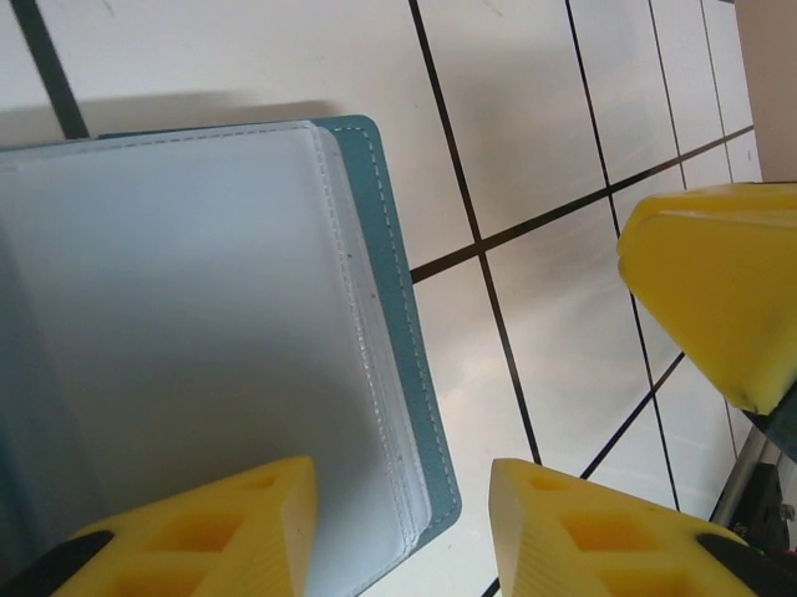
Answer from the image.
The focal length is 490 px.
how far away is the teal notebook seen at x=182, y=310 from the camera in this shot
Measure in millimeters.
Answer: 83
